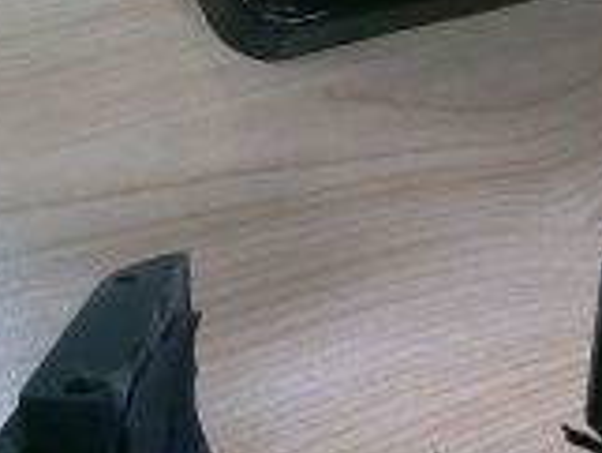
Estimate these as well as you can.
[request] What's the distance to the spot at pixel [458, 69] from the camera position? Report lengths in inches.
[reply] 7.8 inches
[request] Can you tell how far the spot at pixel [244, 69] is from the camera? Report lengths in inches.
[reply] 7.0 inches
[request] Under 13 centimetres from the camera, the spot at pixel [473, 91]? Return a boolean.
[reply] false
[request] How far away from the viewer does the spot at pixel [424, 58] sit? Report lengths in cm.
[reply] 19.7 centimetres
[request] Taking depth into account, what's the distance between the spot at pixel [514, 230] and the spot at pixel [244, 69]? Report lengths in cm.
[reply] 7.0 centimetres
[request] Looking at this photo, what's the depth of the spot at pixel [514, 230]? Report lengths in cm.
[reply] 18.6 centimetres
